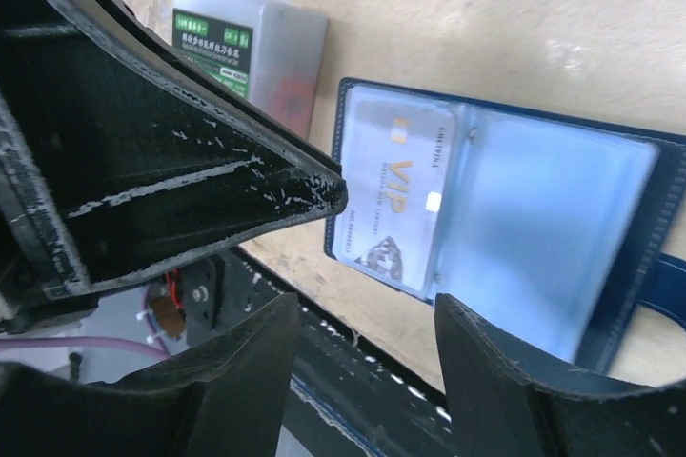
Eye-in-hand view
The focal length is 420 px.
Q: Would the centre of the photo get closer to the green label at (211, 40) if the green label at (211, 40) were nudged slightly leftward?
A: No
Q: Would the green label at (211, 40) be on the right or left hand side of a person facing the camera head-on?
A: Right
